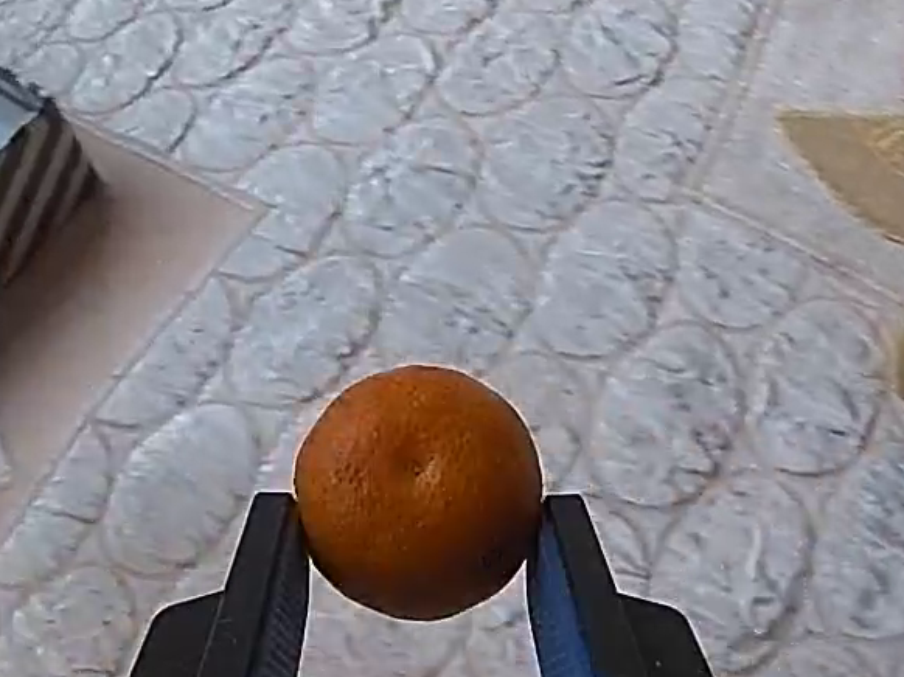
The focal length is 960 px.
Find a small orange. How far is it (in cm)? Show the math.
Position in the image: (421, 480)
Edge pixels: (389, 372), (453, 613)
Span in the image = sqrt((453 - 389)^2 + (613 - 372)^2) = 249 px
Real span ≈ 3.1 cm
Distance = focal length * real span / span in the image = 960 * 3.1 / 249 = 12.0 cm
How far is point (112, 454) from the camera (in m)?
0.215
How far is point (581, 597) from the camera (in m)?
0.096
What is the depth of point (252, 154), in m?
0.258
